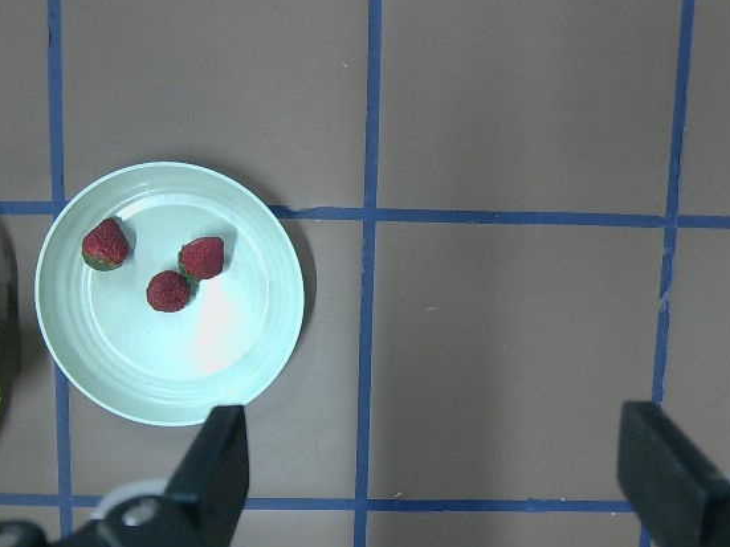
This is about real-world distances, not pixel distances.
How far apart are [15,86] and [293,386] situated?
312mm

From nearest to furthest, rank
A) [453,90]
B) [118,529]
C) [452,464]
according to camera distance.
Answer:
[118,529]
[453,90]
[452,464]

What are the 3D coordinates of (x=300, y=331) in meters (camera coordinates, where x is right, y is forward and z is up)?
(-0.051, 0.495, -0.046)

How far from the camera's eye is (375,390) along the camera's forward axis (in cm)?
49.9

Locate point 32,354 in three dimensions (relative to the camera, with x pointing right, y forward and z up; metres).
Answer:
(-0.263, 0.500, -0.064)

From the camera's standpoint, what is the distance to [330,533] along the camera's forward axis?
0.51 metres

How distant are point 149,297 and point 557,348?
320 mm

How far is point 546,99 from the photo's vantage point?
0.47 metres

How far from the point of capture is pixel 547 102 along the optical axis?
0.47 meters

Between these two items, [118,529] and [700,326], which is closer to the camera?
[118,529]

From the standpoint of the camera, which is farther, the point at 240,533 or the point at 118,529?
the point at 240,533

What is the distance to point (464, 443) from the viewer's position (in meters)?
0.50

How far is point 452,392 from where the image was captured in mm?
499

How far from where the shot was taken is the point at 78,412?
0.50 meters

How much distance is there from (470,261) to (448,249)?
0.067 feet

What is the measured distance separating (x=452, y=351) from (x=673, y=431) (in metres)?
0.37

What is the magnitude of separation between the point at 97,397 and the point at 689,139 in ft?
1.64

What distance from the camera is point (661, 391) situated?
19.62 inches

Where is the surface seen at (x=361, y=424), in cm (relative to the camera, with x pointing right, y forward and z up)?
(-0.3, 50.2, -12.2)

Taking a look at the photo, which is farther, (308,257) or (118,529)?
(308,257)

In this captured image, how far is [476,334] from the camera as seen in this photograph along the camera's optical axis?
49.4cm

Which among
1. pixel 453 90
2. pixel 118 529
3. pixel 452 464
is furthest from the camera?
pixel 452 464

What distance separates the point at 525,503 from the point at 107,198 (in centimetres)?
40.9
